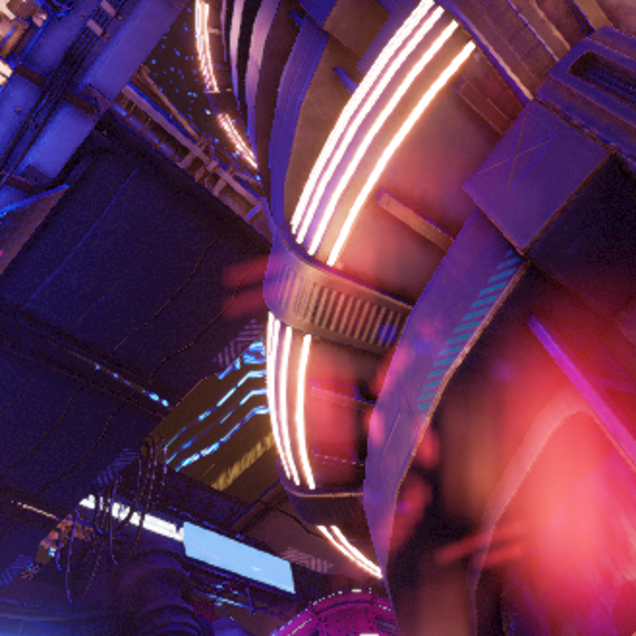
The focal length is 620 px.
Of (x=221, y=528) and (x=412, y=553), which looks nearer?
(x=412, y=553)

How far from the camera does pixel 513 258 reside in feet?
9.67

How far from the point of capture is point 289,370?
5.10 metres

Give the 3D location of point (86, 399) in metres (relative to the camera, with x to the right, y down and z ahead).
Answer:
(-4.66, 1.78, 13.24)

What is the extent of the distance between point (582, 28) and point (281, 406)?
11.2ft

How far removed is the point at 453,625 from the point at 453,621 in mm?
64

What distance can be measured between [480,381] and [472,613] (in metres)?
2.00

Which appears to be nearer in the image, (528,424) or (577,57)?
(577,57)

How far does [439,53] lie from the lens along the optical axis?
4054 mm

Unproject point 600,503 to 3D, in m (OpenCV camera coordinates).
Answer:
(1.44, 0.94, 2.88)

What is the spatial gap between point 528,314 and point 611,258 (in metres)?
0.45

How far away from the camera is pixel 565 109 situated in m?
2.87

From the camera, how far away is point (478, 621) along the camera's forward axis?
13.0 ft

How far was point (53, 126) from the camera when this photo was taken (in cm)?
1007

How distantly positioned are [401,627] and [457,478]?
5.66 ft

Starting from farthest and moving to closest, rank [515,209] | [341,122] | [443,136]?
[341,122] > [443,136] > [515,209]

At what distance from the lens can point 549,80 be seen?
10.1 feet

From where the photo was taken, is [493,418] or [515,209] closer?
[515,209]

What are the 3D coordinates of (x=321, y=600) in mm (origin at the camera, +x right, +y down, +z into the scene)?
(312, 26376, 54358)

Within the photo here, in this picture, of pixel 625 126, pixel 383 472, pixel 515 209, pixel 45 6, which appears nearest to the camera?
pixel 625 126

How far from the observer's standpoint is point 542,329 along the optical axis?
2.81m

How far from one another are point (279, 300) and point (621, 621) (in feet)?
10.4

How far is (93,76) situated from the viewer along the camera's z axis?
386 inches
